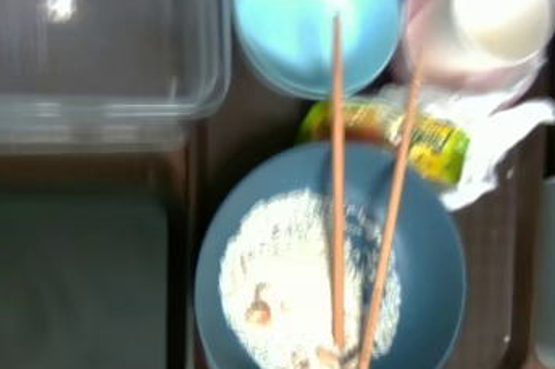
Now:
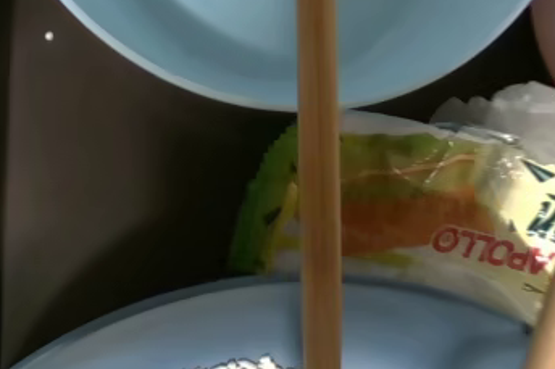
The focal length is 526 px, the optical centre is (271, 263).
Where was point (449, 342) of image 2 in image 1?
[372, 173]
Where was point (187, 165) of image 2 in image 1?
[274, 116]
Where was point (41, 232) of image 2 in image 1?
[221, 143]
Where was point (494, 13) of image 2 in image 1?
[380, 66]
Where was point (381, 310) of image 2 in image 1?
[353, 156]
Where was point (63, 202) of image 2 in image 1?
[229, 131]
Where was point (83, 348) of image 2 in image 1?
[269, 167]
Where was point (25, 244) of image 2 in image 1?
[215, 147]
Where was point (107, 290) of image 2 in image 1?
[246, 165]
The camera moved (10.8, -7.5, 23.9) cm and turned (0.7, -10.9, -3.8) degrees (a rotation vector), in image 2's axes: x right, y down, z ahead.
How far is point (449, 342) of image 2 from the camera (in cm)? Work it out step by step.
Match in image 1: (372, 173)
Lens distortion: small
Without the rotation = (372, 173) rotated by (-0.7, 10.9, 3.8) degrees = (487, 185)
Shift in y = 185 - 342 = -157 px
Pixels from centre = 185 - 263 = -78 px
Depth = (focal length · move down - pixels from centre · move ahead) / shift = (526 · (-7.5) - (-78) · 23.9) / (-157) = (-3945 - (-1864.2)) / (-157) = -2080.8 / (-157) = 13.3 cm
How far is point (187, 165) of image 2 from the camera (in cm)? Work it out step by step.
Match in image 1: (274, 116)
Lens distortion: small
Without the rotation = (274, 116) rotated by (-0.7, 10.9, 3.8) degrees = (385, 124)
Shift in x = 385 - 187 = 198 px
Pixels from centre = 385 - 271 = 114 px
Depth = (focal length · move right - pixels from centre · move ahead) / shift = (526 · 10.8 - 114 · 23.9) / 198 = (5680.8 - 2724.6) / 198 = 2956.2 / 198 = 14.9 cm
